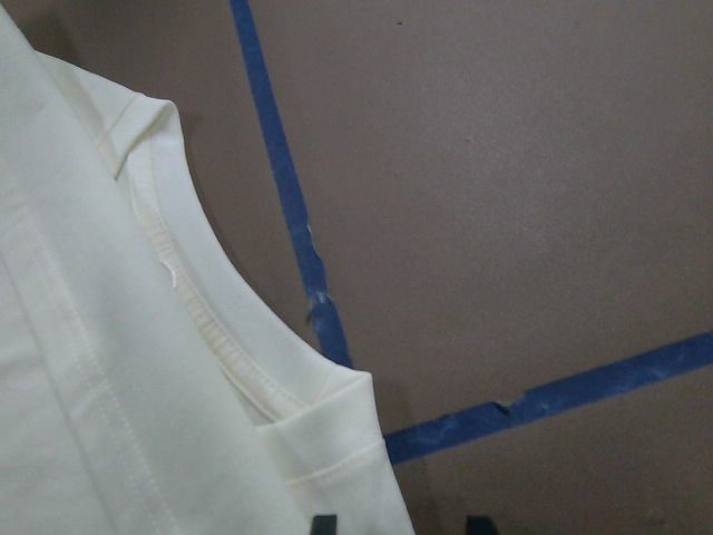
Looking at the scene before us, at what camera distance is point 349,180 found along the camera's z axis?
0.219 meters

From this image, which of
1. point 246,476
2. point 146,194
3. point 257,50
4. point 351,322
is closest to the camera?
point 246,476

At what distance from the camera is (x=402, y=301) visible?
193 millimetres

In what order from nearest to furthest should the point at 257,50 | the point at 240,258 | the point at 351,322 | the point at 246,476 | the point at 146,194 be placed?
the point at 246,476
the point at 351,322
the point at 240,258
the point at 146,194
the point at 257,50

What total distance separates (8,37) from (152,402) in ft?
0.733

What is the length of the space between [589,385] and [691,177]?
89mm

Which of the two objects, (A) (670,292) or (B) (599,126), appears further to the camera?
(B) (599,126)

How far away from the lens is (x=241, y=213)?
0.222m

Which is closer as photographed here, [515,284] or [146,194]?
[515,284]

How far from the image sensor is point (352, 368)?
0.609 feet

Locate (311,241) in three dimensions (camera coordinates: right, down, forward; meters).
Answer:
(-0.019, -0.010, 0.210)

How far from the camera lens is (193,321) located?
19.9 cm

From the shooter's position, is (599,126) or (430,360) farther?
(599,126)

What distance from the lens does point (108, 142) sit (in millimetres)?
254

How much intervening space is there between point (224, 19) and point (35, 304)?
17.3cm

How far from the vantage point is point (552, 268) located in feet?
0.614

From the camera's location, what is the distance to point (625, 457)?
15.8 cm

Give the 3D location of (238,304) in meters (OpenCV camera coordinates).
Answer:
(-0.047, 0.015, 0.202)

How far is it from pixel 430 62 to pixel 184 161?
123 mm

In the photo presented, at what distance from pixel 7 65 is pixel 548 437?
0.311 meters

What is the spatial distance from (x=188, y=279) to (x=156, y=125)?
0.090 m

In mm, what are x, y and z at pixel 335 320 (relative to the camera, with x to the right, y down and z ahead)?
(-8, 21, 195)

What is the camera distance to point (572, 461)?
160 mm
